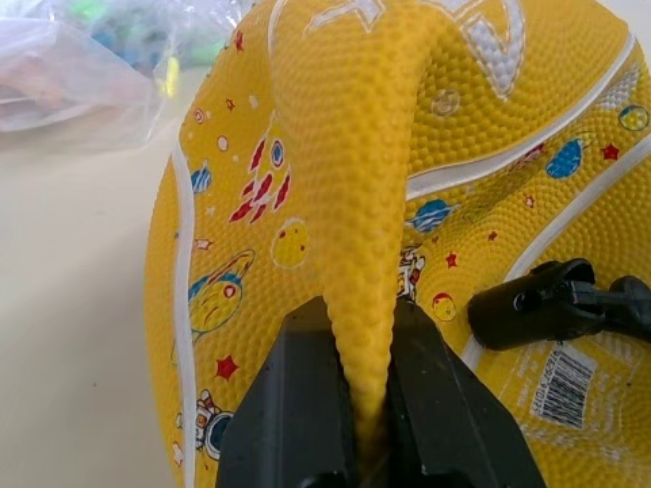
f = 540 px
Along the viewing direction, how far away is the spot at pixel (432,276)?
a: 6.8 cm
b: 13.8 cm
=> b
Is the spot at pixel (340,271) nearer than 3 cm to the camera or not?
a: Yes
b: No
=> b
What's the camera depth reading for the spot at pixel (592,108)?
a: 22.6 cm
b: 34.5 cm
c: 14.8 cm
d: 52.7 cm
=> c
